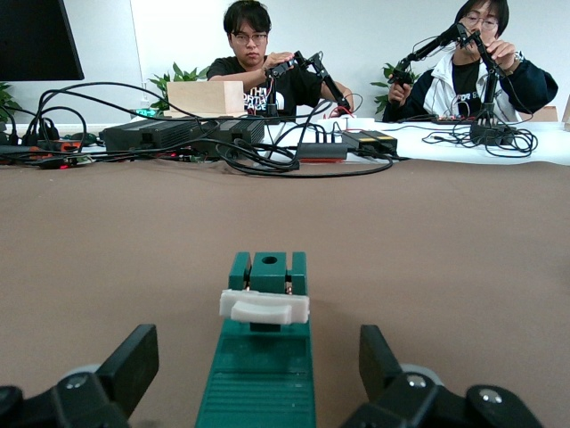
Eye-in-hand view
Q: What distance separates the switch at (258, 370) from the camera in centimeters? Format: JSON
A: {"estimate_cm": 14.2}
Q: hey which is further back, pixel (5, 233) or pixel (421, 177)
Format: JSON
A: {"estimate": "pixel (421, 177)"}
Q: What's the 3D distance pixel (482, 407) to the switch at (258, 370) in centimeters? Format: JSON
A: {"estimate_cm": 8.2}
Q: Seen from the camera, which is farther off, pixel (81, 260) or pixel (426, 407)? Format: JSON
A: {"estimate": "pixel (81, 260)"}
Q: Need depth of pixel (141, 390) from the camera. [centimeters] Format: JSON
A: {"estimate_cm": 13.4}
